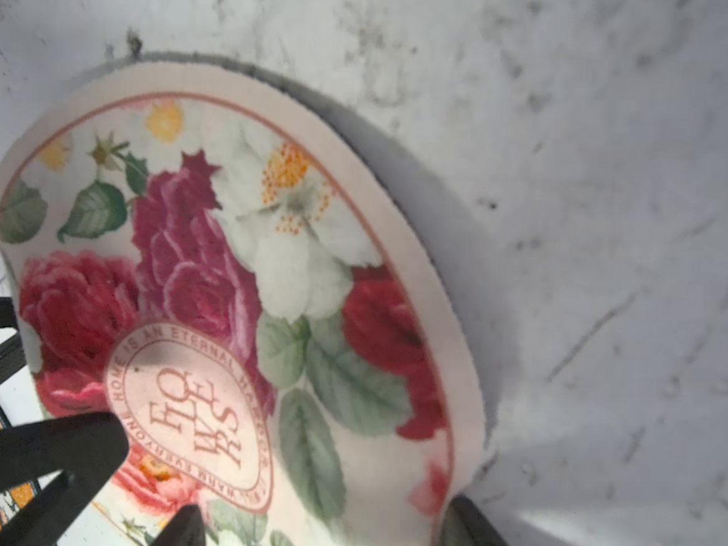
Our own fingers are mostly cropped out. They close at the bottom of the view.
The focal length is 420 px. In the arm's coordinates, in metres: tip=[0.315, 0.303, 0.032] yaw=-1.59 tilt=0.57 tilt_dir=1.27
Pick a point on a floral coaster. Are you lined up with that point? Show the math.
Floral coaster: at (248, 284)
Going straight down, the gripper lands at: (337, 509)
Error right in the picture ≈ -0.025 m
Error up in the picture ≈ 0.049 m
Picture right, in the arm's axes = (cos(yaw), sin(yaw)) = (cos(-1.59), sin(-1.59)) = (-0.019, -1.000)
Picture up, in the arm's axes = (-sin(yaw), cos(yaw)) = (1.000, -0.019)
Move = error right · picture right + error up · picture up = -0.025 · (-0.019, -1.000) + 0.049 · (1.000, -0.019) = (0.049, 0.024) m
Goal = tip + move = (0.315, 0.303) + (0.049, 0.024) = (0.364, 0.327) m
Distance to move = √(0.049² + 0.024²) = 0.055 m
Lined up (within 0.02 m)? 0.055 ≥ 0.02, so no
